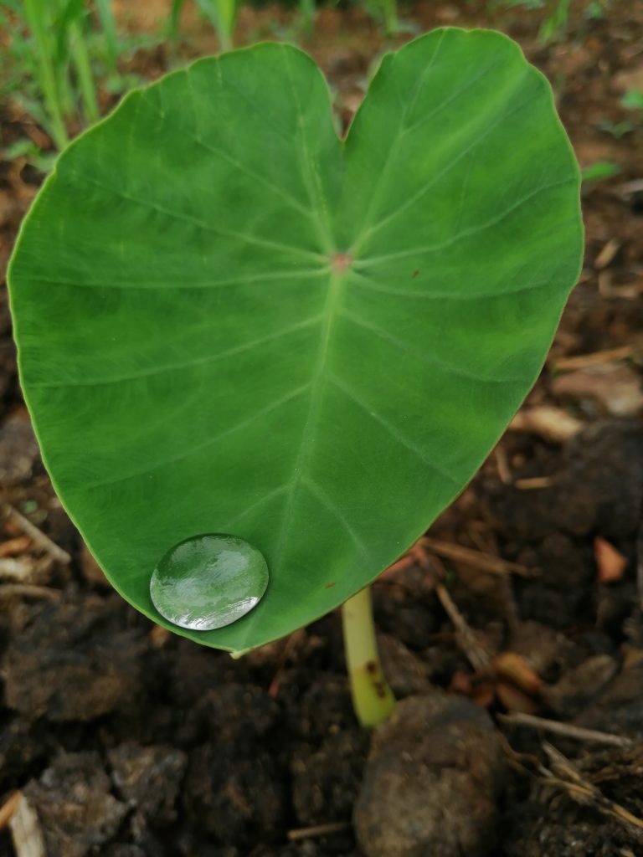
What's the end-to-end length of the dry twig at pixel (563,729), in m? 0.026 m.
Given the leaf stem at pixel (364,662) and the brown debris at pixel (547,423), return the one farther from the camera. The brown debris.
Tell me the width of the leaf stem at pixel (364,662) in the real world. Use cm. 0.6 cm.
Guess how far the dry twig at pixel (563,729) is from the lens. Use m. 0.220 m.
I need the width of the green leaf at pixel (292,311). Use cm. 10.6 cm.
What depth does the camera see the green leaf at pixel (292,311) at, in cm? 19.9 cm.
